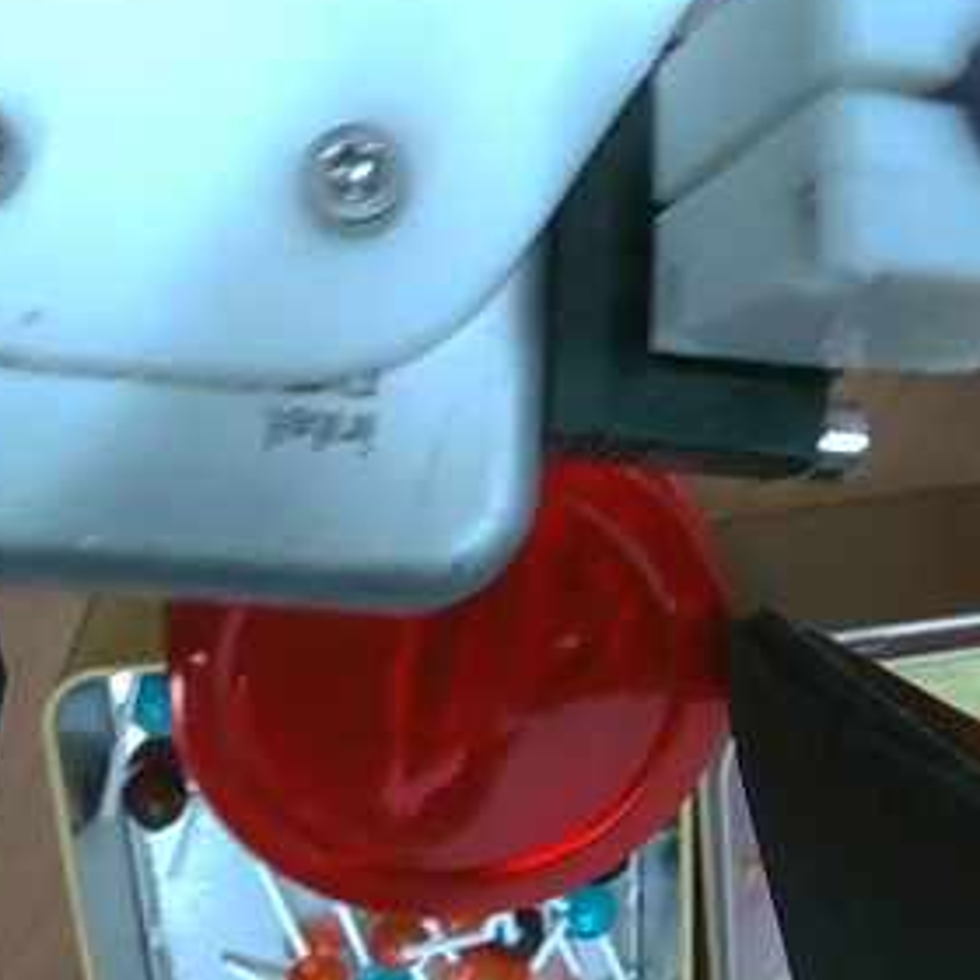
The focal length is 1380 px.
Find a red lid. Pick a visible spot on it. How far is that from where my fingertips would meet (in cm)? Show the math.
Where the fingertips would meet: at (354, 639), depth ~ 14.9 cm
Red lid: at (474, 757), depth ~ 15.0 cm
Ahead = object depth - fingertip depth = 15.0 - 14.9 = 0.1 cm
Right of the fingertips ~ 1.3 cm
Down from the fingertips ~ 1.3 cm
Distance = sqrt(ahead**2 + right**2 + down**2) = sqrt(0.1**2 + 1.3**2 + 1.3**2) = 1.8 cm
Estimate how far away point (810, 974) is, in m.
0.12
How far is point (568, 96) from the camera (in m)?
0.07
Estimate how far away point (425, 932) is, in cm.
30.5
